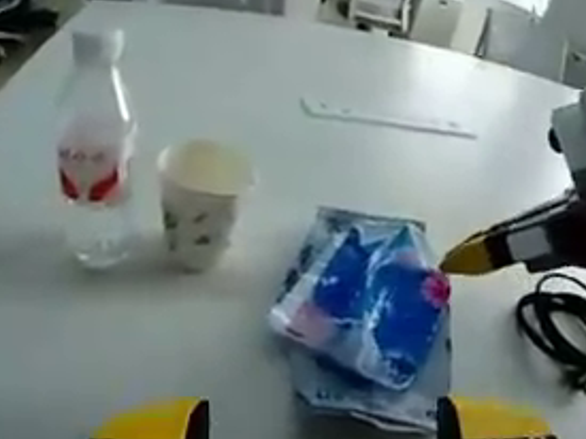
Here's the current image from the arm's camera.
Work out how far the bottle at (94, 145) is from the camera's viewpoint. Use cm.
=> 25.2cm.
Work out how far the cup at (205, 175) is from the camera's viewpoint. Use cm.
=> 33.7cm.
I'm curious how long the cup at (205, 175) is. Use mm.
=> 97mm.
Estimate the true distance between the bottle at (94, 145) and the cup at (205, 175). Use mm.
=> 100mm.
